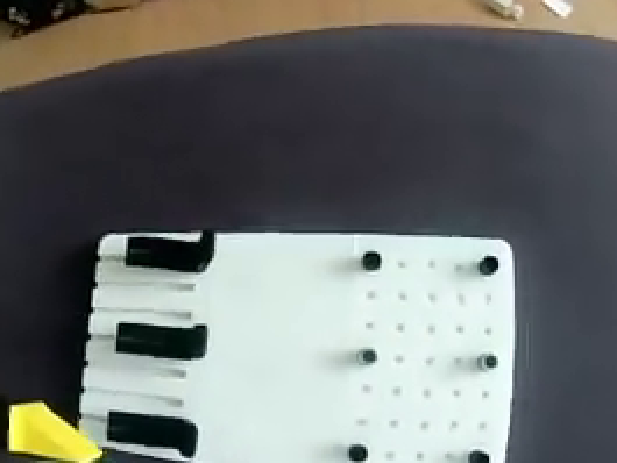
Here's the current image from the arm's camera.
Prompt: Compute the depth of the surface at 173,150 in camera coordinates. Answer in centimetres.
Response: 37.1

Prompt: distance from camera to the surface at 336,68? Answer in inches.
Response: 14.9

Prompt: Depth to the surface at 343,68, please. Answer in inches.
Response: 14.9

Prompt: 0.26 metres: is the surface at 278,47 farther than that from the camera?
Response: yes

